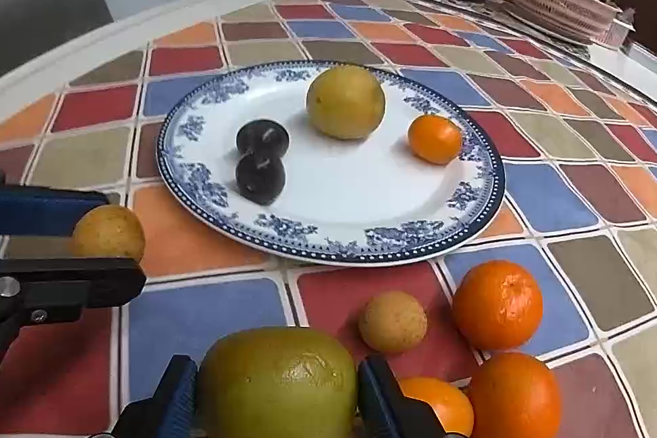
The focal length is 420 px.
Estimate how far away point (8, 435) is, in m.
0.13
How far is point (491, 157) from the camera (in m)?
0.24
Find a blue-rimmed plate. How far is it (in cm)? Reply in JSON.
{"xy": [356, 203], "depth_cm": 22.4}
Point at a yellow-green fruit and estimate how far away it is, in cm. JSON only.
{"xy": [276, 393], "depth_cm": 10.2}
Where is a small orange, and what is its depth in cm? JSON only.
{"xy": [499, 298], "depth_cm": 15.1}
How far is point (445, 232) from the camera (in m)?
0.20
